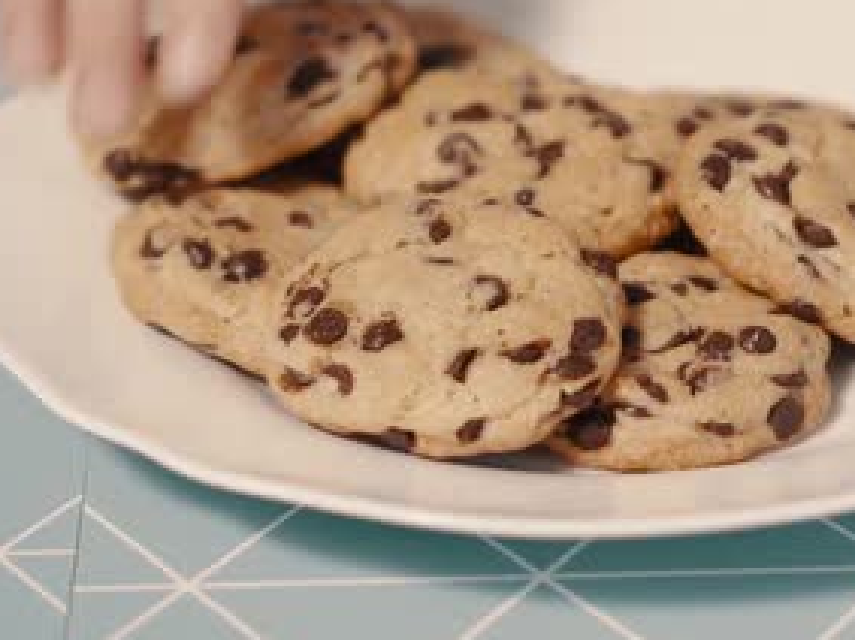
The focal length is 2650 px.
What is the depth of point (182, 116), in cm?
56.1
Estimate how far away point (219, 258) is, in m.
0.524
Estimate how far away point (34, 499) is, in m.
0.525
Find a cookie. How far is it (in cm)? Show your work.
Pixel: (445, 327)
Endpoints: (261, 336), (620, 318)
Size in the image = √((620 − 261)² + (336 − 318)²) = 359 px
Physical size ≈ 6.7 cm
Distance = focal length × physical size ÷ size in the image = 2650 × 6.7 ÷ 359 = 49.5 cm
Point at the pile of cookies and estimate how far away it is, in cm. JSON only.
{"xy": [614, 230], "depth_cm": 54.0}
